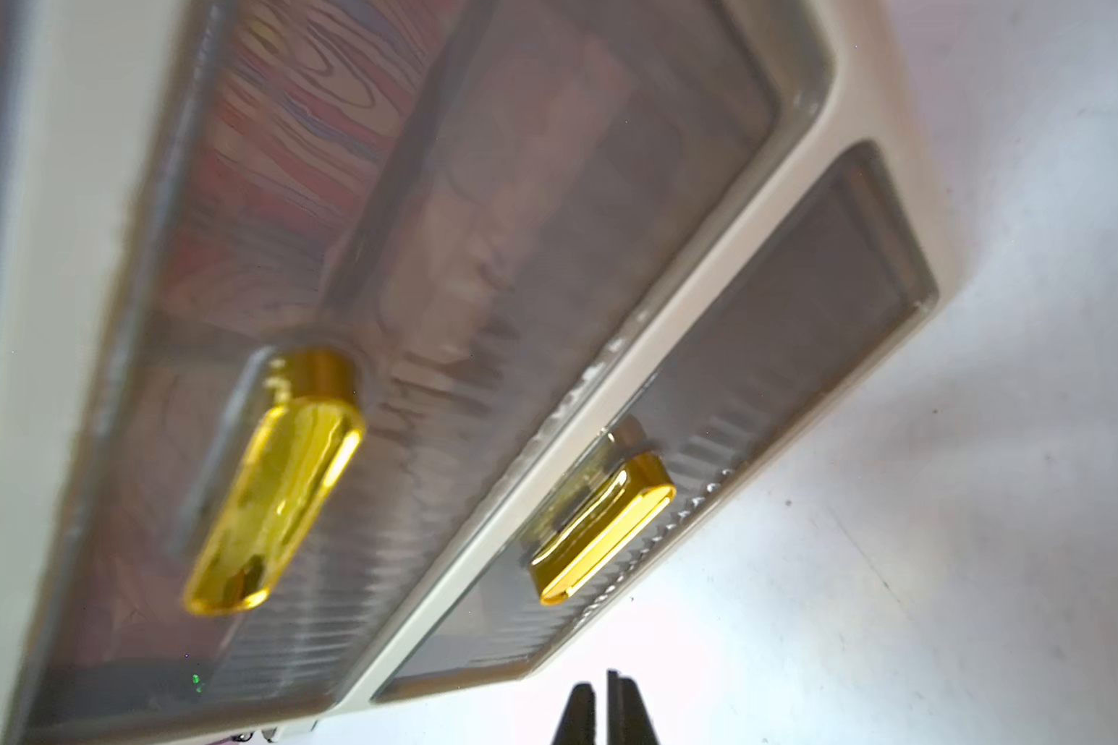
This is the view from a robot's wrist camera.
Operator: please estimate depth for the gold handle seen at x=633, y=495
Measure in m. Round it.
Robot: 0.12 meters
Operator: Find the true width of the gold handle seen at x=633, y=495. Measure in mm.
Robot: 15 millimeters
